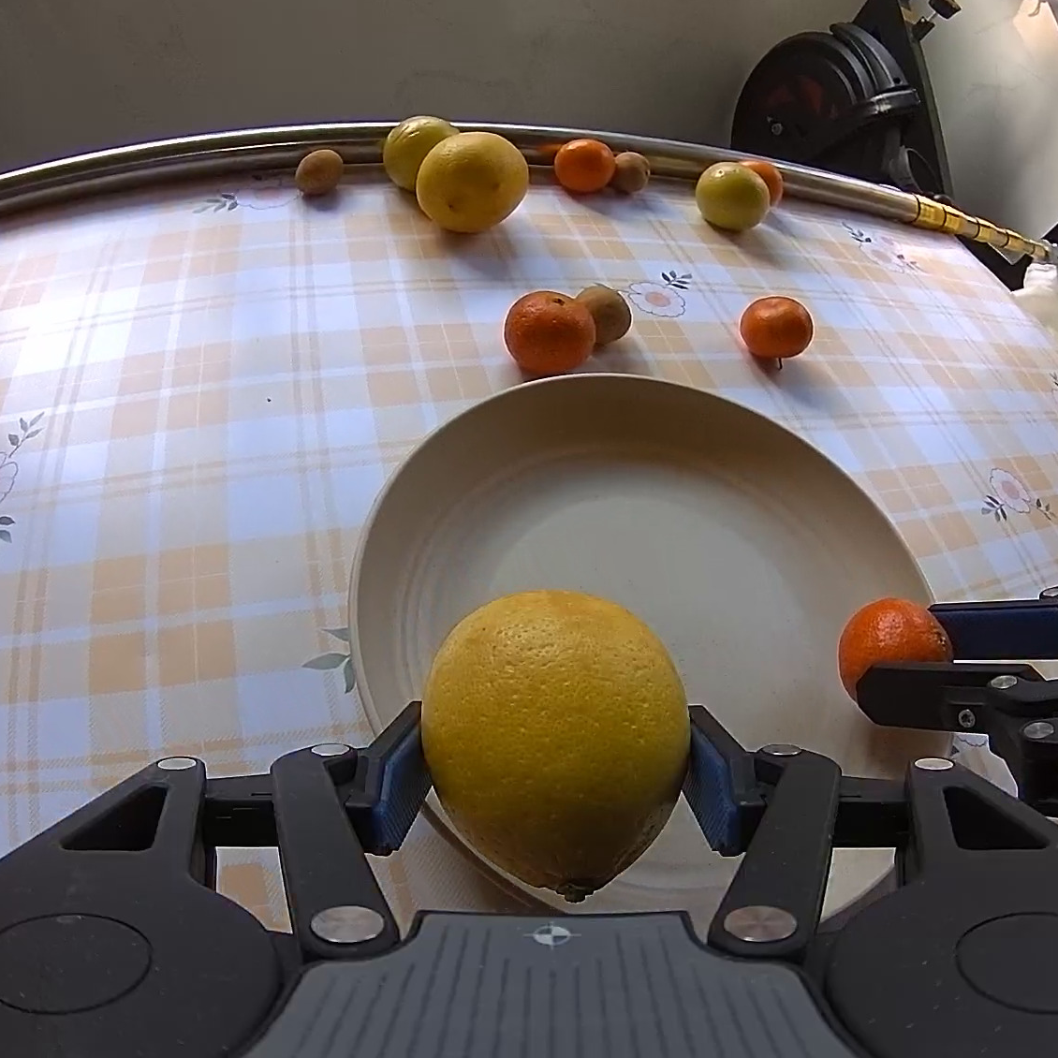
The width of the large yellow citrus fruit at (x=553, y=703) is 1.9 inches.
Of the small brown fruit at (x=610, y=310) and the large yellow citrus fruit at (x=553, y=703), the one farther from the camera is the small brown fruit.
